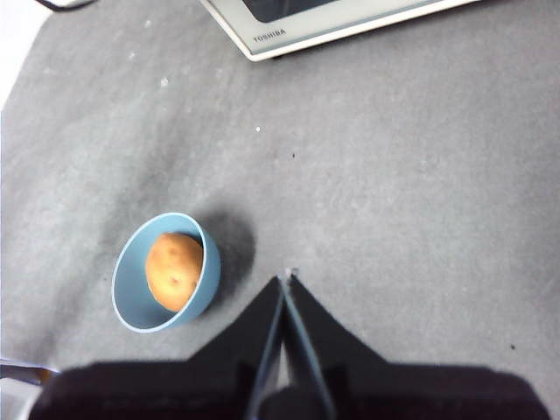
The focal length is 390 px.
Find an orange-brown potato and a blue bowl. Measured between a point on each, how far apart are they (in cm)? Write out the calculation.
Orange-brown potato: pixel (173, 262), depth ≈ 37.9 cm
Blue bowl: pixel (141, 312), depth ≈ 39.9 cm
Gap in the image plane ≈ 6.6 cm
Depth gap = 39.9 - 37.9 = 2.0 cm
Distance = √(gap in the image plane² + depth gap²) = √(6.6² + 2.0²) = 6.9 cm
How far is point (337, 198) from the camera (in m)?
0.388
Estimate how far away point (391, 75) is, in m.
0.411
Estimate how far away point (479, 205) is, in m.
0.323
